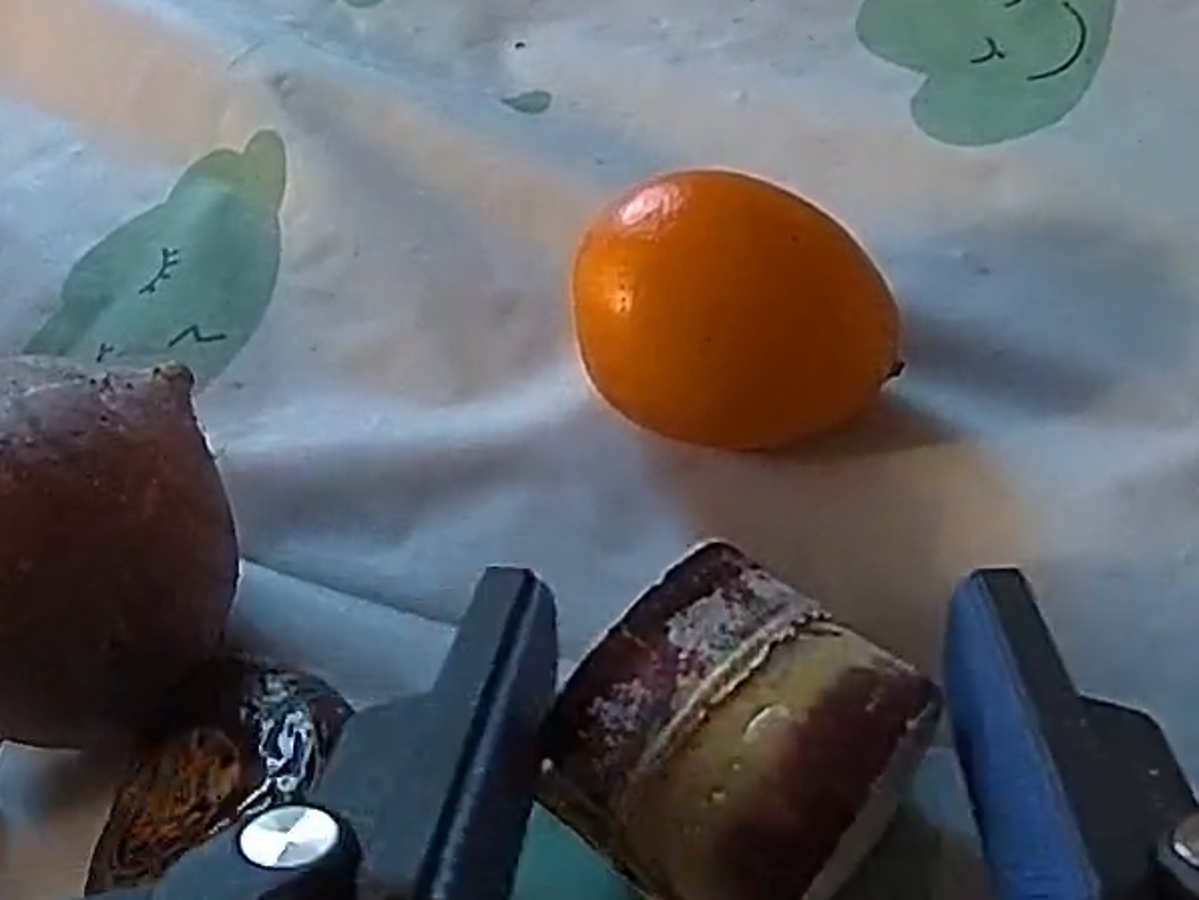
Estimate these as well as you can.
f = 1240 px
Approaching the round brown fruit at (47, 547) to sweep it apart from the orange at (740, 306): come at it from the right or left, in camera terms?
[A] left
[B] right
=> B
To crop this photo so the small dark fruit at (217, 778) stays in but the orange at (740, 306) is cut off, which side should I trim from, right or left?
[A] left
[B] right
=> B
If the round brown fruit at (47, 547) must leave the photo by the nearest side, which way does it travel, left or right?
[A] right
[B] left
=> B
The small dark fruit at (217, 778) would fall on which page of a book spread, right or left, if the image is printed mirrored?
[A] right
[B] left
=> A
